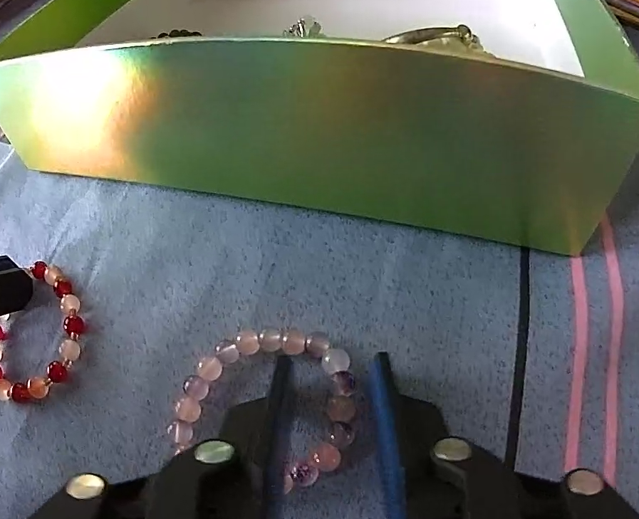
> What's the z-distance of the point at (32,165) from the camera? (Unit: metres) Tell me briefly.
The camera depth at the point at (32,165) is 0.198 metres.
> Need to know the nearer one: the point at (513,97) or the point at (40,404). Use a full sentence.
The point at (513,97) and the point at (40,404) differ in depth, and the closer of them is the point at (513,97).
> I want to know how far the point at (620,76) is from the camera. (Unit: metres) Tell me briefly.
The point at (620,76) is at a depth of 0.108 metres.
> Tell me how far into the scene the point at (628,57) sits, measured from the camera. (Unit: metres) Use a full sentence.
From where the picture was taken, the point at (628,57) is about 0.101 metres away.
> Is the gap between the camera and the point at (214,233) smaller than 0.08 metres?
no
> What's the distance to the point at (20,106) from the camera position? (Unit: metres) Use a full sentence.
In this image, the depth of the point at (20,106) is roughly 0.158 metres.
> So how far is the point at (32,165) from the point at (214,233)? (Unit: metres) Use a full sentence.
As the crow flies, the point at (32,165) to the point at (214,233) is 0.126 metres.
